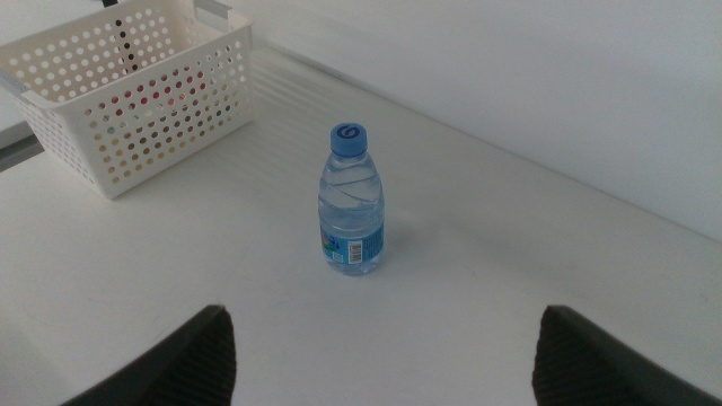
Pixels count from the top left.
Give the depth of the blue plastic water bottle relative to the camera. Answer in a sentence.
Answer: Judging by eye, the blue plastic water bottle is 0.448m from the camera.
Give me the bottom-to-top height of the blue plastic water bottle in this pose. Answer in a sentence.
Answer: The blue plastic water bottle rises 0.169m from the tabletop.
